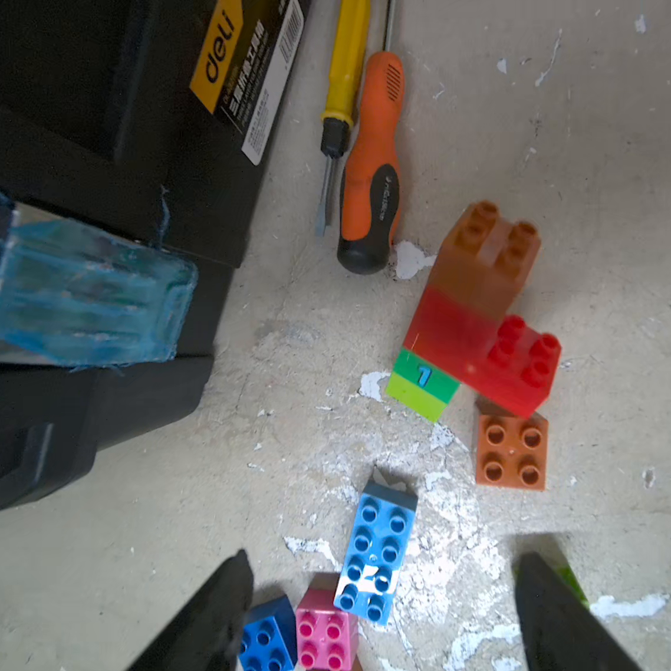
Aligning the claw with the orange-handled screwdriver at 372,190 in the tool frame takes 6 millimeters left and 66 millimeters up.
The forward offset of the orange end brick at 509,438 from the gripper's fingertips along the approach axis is 89 millimeters.
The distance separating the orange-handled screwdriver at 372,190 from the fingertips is 167 millimeters.
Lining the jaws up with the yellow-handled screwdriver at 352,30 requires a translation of 17 millimeters left and 138 millimeters up.
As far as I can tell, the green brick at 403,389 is 205 millimeters from the camera.
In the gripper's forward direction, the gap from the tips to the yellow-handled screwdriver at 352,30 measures 209 millimeters.
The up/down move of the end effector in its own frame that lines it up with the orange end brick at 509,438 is 30 millimeters down.
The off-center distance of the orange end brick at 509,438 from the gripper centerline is 60 millimeters right.
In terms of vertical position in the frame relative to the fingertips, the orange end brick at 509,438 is further up.
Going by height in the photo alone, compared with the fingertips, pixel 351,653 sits lower.
